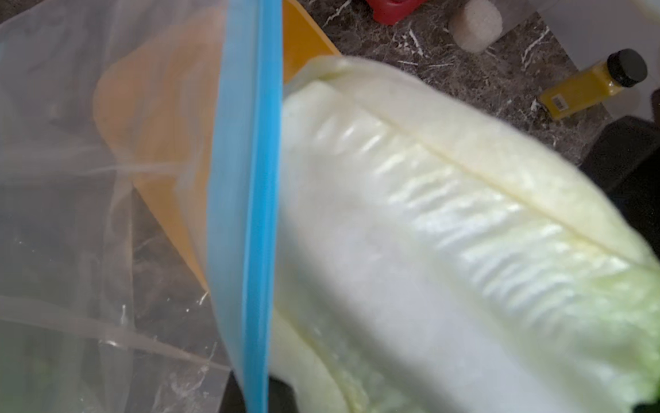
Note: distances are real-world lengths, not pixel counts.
Measure the straight-line distance from the point at 473,152 to the point at 153,389. Reply in plain English.
approx 0.374 m
How much farther from the viewer is the point at 577,65 than the point at 281,377? Reply in plain English.
Something like 0.582 m.
Can you tell me whether the point at 211,373 or the point at 408,209 is closer to the camera? Reply in plain English.
The point at 408,209 is nearer.
Could you check which is nearer to the camera, the point at 153,389 or the point at 571,194? Reply in plain English.
Going with the point at 571,194.
